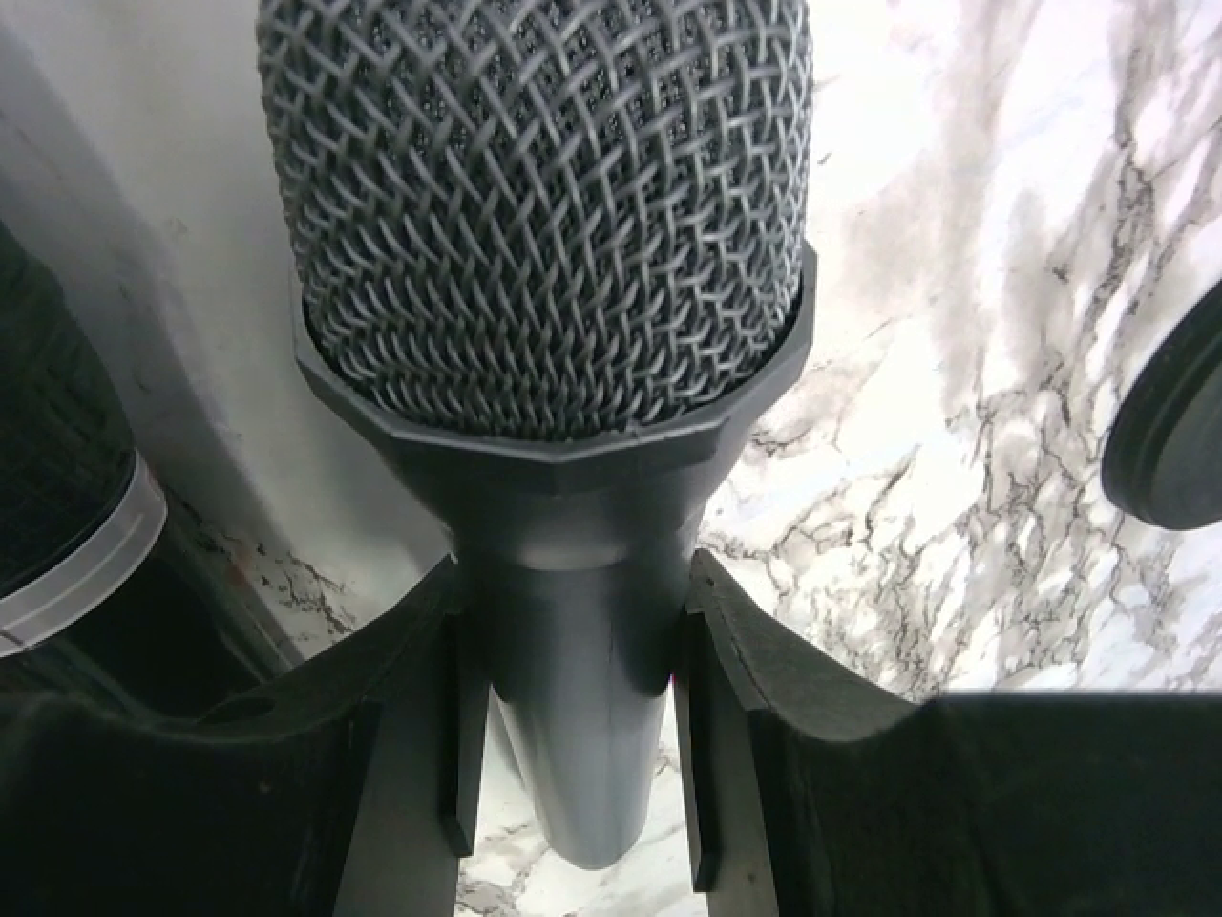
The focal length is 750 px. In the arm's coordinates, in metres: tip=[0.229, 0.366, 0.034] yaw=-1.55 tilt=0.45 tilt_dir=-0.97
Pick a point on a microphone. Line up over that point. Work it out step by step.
Microphone: pixel (545, 195)
Going straight down, the gripper lands at: (585, 561)
Gap right in the picture ≈ -0.017 m
Gap up in the picture ≈ 0.084 m
Picture right, in the arm's axes = (cos(yaw), sin(yaw)) = (cos(-1.55), sin(-1.55)) = (0.021, -1.000)
Picture up, in the arm's axes = (-sin(yaw), cos(yaw)) = (1.000, 0.021)
Move = gap right * picture right + gap up * picture up = -0.017 * (0.021, -1.000) + 0.084 * (1.000, 0.021) = (0.084, 0.019) m
Goal = tip + move = (0.229, 0.366) + (0.084, 0.019) = (0.313, 0.385) m
Length of the move = sqrt(0.084^2 + 0.019^2) = 0.086 m
Already lined up (within 0.02 m)? 0.086 >= 0.02, so no
